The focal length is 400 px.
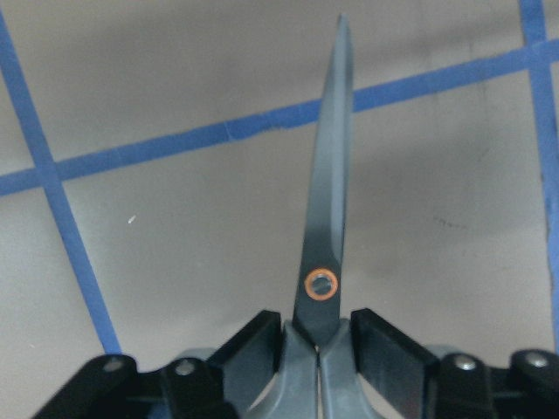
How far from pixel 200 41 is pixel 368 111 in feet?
0.28

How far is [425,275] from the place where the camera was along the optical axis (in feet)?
0.69

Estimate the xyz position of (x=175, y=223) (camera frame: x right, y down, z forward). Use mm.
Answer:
(-55, 7, 205)

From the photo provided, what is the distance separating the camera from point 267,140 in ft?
0.65

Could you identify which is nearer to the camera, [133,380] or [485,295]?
[133,380]

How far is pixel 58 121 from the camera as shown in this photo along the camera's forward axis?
0.20 m

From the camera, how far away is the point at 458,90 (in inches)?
7.67

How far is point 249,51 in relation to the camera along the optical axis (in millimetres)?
192

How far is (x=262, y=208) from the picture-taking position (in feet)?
0.67

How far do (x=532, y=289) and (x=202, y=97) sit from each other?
0.639ft

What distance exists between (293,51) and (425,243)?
0.380 ft

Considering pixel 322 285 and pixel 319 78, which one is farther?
pixel 319 78

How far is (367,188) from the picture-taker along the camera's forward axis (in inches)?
7.95

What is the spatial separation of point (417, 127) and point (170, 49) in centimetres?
12.5

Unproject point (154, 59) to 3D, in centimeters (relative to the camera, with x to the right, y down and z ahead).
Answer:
(-6.2, -7.1, 19.3)

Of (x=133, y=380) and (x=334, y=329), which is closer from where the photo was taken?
(x=133, y=380)

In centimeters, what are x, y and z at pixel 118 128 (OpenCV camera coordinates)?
(-8.1, -3.9, 19.8)

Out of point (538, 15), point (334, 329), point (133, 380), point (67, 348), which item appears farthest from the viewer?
point (67, 348)

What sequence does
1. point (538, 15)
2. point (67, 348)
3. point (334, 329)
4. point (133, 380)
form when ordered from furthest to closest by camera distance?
point (67, 348) > point (538, 15) > point (334, 329) > point (133, 380)

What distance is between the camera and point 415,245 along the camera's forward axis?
0.677 feet

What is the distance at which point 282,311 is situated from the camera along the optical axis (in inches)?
8.33

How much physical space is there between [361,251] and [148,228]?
4.29 inches

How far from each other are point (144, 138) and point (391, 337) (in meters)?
0.15
